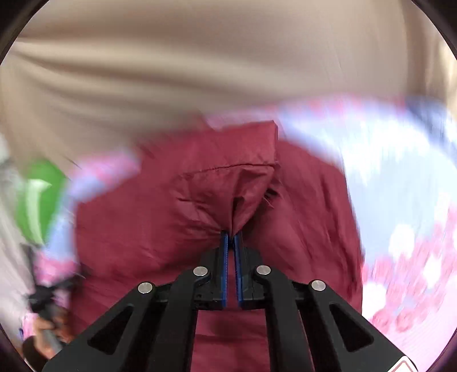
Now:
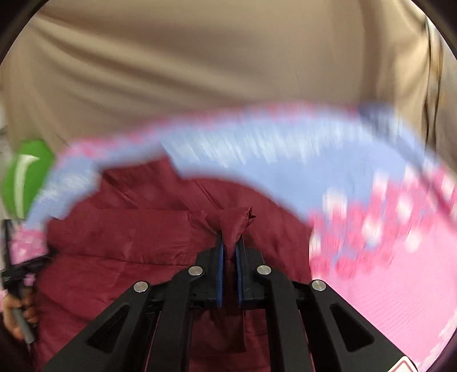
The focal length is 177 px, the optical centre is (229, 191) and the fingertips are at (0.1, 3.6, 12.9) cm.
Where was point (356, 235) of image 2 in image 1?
[418, 280]
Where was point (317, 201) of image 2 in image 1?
[386, 242]
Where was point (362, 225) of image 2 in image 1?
[425, 266]
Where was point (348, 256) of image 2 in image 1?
[409, 306]
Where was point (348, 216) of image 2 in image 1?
[413, 257]
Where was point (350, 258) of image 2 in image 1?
[410, 308]
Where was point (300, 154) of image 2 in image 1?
[358, 172]
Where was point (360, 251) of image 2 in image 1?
[419, 297]
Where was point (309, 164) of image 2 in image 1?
[370, 186]
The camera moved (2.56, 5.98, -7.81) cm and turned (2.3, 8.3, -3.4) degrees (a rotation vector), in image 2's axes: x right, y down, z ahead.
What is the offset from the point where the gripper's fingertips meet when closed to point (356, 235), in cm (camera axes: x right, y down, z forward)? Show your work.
Match in image 1: (418, 280)
Lens distortion: too large to triangulate
Depth ≈ 19.5 cm
Right of the camera ≈ 17.8 cm
Down from the camera ≈ 6.2 cm
From the fingertips = (right, down, depth) − fingertips = (17.8, 6.2, 19.5) − (0.1, 3.6, 12.9) = (17.7, 2.6, 6.6) cm
Is that point where the fingertips would close? no
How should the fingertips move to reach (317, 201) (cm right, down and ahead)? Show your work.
Match in image 1: (386, 242)
Lens distortion: too large to triangulate
Depth ≈ 24.7 cm
Right of the camera ≈ 13.6 cm
Down from the camera ≈ 1.5 cm
From the fingertips = (right, down, depth) − fingertips = (13.6, 1.5, 24.7) − (0.1, 3.6, 12.9) = (13.5, -2.1, 11.8) cm
Is that point where the fingertips would close? no
